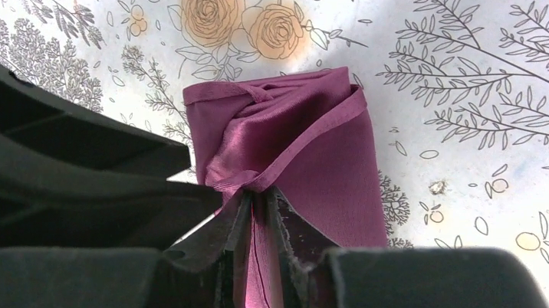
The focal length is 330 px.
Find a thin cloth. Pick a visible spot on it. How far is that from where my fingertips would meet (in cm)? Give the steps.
Where the fingertips would meet: at (258, 193), depth: about 14.9 cm
Thin cloth: at (282, 135), depth: about 14.8 cm
Forward = object depth - fingertip depth = 14.8 - 14.9 = -0.1 cm
Right of the fingertips: about 1.1 cm
Down from the fingertips: about -2.6 cm
Straight-line distance = sqrt(forward^2 + right^2 + down^2) = sqrt((-0.1)^2 + 1.1^2 + (-2.6)^2) = 2.8 cm
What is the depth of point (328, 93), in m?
0.145
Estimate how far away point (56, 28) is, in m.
0.229
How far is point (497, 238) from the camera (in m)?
0.144
